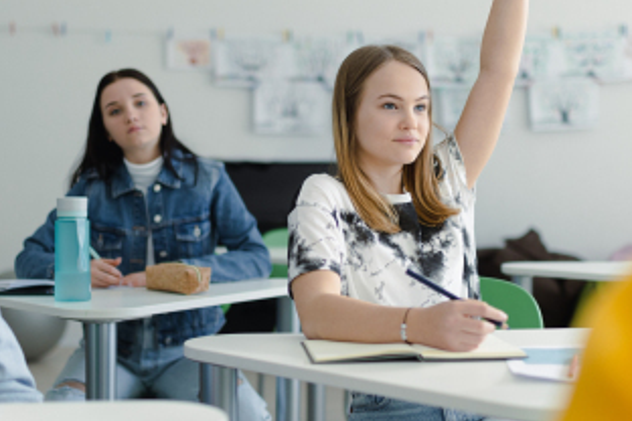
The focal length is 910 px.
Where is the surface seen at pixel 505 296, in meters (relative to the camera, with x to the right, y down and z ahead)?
(0.37, 0.17, 1.79)

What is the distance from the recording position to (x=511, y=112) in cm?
490

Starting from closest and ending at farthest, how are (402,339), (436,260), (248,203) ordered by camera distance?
(402,339) < (436,260) < (248,203)

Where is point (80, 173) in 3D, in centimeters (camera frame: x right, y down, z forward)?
(-63, -10, 245)

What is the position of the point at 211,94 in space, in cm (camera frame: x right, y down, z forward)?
(-56, -62, 487)

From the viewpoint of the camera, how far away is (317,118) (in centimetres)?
488

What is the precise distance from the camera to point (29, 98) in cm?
484

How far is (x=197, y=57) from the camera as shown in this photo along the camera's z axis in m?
4.85

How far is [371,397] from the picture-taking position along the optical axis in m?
1.46

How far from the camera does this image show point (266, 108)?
487cm

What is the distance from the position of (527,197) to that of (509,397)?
409 centimetres

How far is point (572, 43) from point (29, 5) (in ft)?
9.55

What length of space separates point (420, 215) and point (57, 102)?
3635 millimetres

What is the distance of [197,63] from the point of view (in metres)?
4.85

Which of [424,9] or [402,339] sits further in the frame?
[424,9]

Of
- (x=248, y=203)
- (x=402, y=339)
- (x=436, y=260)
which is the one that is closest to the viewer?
(x=402, y=339)

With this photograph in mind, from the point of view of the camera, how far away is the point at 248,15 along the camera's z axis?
4.86 meters

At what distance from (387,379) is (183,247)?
4.48ft

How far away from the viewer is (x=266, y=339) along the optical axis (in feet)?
4.62

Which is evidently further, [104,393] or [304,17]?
[304,17]

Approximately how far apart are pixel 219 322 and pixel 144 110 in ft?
1.91

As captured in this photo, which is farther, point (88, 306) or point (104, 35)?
point (104, 35)

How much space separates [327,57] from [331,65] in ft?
0.16
